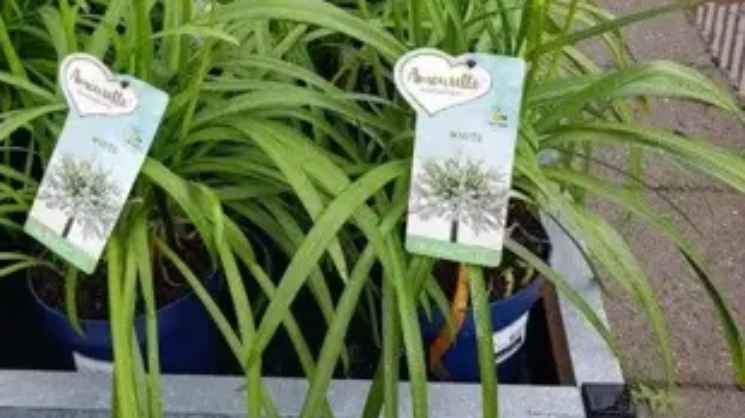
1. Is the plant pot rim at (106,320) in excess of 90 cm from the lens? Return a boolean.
True
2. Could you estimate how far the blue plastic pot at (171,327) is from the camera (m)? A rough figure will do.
1.70 m
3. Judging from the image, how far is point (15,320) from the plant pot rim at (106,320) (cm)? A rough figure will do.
19 cm
